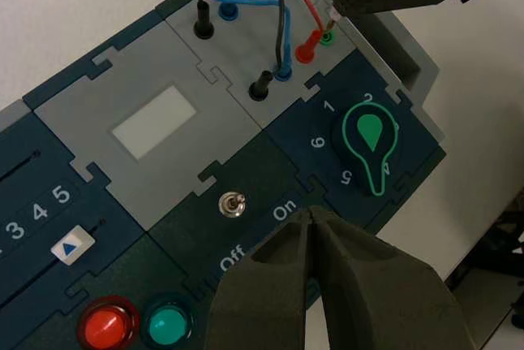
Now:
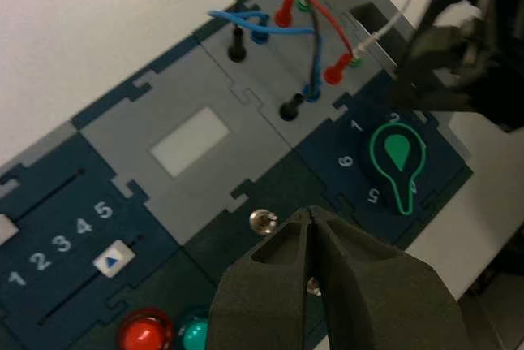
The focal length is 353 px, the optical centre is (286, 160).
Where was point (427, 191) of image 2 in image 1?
[400, 173]
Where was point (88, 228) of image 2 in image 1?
[45, 214]
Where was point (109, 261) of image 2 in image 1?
[67, 247]
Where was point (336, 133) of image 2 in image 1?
[307, 113]
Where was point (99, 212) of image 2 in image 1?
[56, 196]
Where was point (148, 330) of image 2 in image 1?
[112, 320]
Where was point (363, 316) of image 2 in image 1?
on the gripper
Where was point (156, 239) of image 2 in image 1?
[119, 225]
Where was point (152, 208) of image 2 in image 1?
[115, 192]
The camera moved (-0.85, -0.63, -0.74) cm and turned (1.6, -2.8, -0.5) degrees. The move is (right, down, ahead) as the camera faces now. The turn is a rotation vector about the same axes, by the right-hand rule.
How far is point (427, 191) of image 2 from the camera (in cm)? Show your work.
In image 1: (400, 173)
Lens distortion: small
With the camera's turn undone = (400, 173) rotated by (-1.6, 2.8, 0.5) degrees = (419, 184)
Shift in x = 419 - 427 = -8 px, too small to triangulate
Depth ≈ 26.9 cm
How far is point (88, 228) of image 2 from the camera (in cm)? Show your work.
In image 1: (45, 214)
Lens distortion: small
With the camera's turn undone = (45, 214) rotated by (-1.6, 2.8, 0.5) degrees = (68, 220)
Shift in x = 68 - 88 = -20 px
Pixels from centre = 68 - 286 = -218 px
Depth = (focal length · move right - pixels from centre · move ahead) / shift = (353 · (-0.85) - (-218) · (-0.74)) / (-20) = (-300.05 - 161.32) / (-20) = -461.37 / (-20) = 23.1 cm
